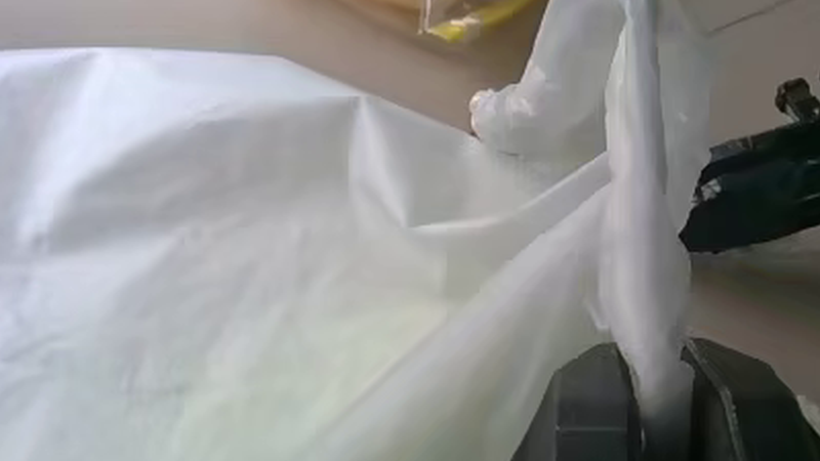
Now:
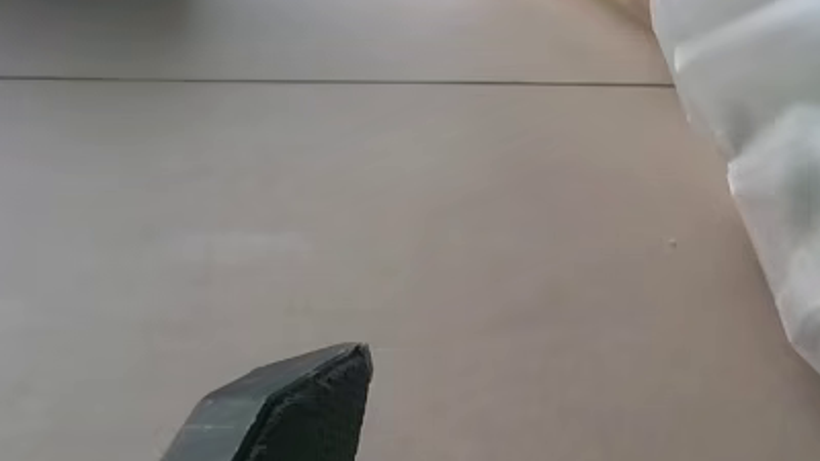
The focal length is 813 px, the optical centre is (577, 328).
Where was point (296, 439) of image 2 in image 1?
on the gripper
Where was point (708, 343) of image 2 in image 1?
out of view
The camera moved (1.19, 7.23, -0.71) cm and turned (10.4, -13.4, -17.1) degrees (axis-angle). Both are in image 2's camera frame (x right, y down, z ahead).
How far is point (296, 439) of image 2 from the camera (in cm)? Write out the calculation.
In image 1: it moves with the camera, so can't triangulate
Depth ≈ 7.6 cm
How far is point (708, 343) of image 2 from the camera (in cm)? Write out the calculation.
In image 1: out of view, so can't triangulate
Depth ≈ 19.0 cm
